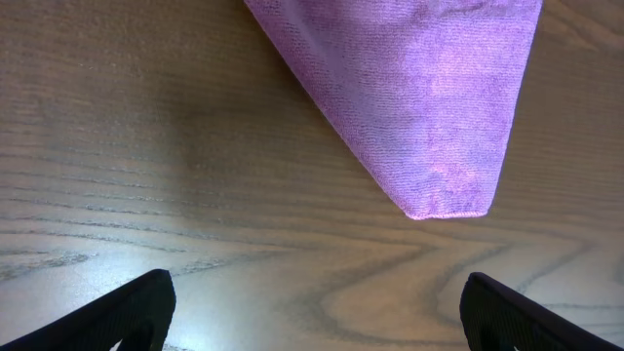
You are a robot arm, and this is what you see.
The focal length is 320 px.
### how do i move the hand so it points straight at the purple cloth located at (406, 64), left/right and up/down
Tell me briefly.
Move 5.9cm right and 4.7cm up.

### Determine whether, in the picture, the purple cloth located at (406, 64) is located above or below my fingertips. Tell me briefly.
The purple cloth located at (406, 64) appears above the fingertips in the picture.

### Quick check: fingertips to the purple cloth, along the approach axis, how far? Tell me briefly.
The purple cloth: 14.4cm.

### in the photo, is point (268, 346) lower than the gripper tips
Yes.

